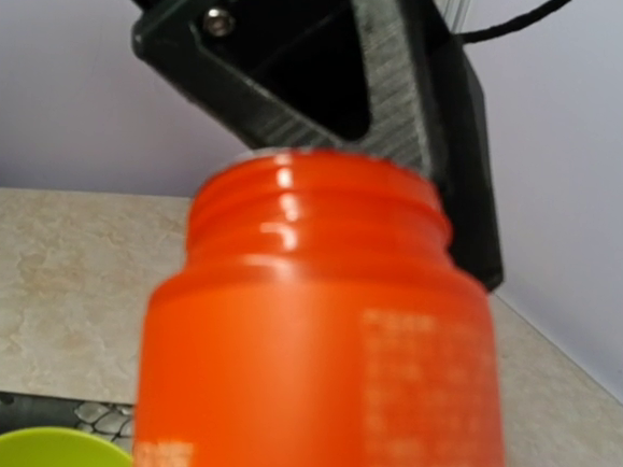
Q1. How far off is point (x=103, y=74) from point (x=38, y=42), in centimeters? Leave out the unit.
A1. 9.6

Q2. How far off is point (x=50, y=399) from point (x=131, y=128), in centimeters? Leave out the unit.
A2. 47.9

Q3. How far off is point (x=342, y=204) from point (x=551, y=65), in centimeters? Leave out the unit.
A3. 74.0

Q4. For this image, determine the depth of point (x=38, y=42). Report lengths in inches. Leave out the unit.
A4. 25.1

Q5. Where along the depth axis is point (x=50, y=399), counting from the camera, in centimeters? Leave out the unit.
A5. 34.6

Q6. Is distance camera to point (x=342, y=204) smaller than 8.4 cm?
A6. Yes.

